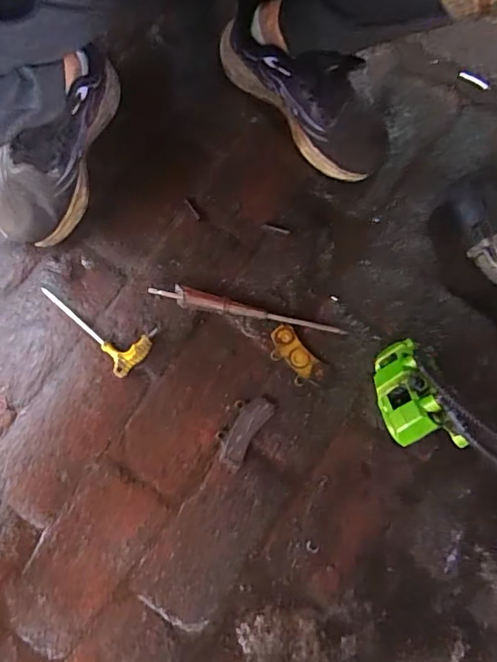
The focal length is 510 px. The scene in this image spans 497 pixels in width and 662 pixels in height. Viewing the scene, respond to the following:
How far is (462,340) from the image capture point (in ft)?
1.980

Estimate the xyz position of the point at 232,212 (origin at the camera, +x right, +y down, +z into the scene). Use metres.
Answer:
(-0.020, -0.145, 0.631)

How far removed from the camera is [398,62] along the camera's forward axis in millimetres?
709

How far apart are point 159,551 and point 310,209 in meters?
0.429

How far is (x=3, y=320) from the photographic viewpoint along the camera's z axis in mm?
587

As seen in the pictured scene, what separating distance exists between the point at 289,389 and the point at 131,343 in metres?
0.190

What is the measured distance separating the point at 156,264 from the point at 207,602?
381 mm

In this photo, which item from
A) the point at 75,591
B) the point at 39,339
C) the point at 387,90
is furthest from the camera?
the point at 387,90

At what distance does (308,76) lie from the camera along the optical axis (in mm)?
569

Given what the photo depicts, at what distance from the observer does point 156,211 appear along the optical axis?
63.5 centimetres

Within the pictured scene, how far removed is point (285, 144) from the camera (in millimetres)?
656

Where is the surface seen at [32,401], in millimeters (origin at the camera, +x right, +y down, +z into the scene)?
(-242, 79, 560)

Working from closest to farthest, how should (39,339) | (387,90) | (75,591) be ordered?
(75,591) → (39,339) → (387,90)

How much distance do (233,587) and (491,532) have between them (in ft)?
0.940

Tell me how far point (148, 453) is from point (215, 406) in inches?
3.59

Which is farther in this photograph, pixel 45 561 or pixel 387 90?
pixel 387 90

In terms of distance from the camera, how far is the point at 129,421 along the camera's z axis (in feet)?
1.845

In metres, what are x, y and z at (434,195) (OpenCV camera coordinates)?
(0.230, -0.168, 0.647)

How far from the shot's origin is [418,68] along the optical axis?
710mm

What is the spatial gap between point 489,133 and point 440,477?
0.474 meters

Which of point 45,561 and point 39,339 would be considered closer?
point 45,561

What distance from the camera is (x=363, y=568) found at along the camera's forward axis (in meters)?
0.535
